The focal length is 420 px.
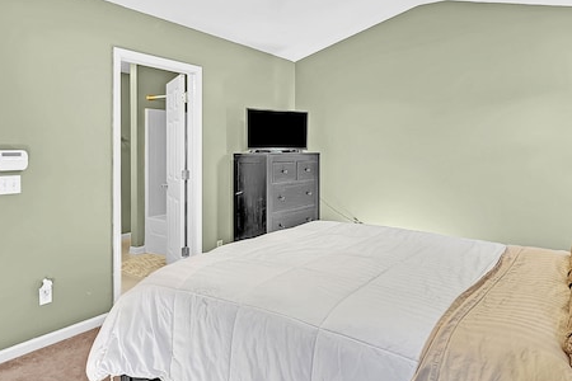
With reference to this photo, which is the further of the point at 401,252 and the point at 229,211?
the point at 229,211

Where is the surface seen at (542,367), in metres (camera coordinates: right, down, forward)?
(0.67, 0.47, 1.04)

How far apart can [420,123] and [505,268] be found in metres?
2.56

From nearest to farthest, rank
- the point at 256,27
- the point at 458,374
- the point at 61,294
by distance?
the point at 458,374
the point at 61,294
the point at 256,27

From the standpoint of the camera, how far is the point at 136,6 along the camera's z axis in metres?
3.36

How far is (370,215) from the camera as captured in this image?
15.0 feet

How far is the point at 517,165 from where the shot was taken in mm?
3739

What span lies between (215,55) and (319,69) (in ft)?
4.36

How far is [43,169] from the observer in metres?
2.94

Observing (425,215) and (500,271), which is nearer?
(500,271)

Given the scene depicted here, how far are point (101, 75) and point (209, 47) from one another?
1169 mm

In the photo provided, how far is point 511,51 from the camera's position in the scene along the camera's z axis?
3731 millimetres

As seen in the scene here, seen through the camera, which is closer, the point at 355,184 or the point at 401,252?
the point at 401,252

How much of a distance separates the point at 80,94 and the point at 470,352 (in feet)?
9.84

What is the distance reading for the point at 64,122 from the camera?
3029 millimetres

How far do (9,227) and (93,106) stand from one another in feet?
3.24

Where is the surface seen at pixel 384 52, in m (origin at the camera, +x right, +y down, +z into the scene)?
(1.07, -1.49, 4.46)

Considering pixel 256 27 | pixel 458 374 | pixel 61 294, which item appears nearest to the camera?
pixel 458 374

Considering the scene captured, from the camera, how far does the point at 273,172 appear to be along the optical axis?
13.6ft

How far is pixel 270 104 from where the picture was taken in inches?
189

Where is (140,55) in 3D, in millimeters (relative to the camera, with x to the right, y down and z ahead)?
(-1134, -1069, 3456)

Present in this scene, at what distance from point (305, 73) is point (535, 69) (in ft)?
8.17

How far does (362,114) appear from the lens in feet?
15.1
